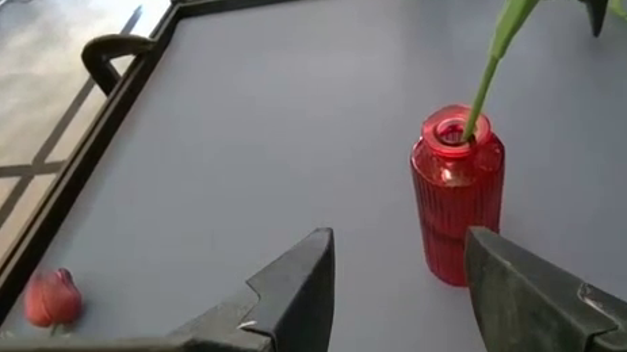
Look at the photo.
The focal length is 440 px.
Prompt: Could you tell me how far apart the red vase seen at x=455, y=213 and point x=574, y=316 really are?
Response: About 0.181 m, straight-line.

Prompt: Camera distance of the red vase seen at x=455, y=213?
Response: Around 0.236 m.

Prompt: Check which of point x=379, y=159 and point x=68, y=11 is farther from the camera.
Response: Point x=68, y=11 is more distant.

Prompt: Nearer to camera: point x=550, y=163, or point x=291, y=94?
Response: Point x=550, y=163 is nearer the lens.

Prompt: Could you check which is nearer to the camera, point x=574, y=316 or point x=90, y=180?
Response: Point x=574, y=316 is closer to the camera.

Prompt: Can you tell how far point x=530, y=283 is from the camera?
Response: That's 0.070 m.

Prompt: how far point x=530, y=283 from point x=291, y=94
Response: ~0.441 m

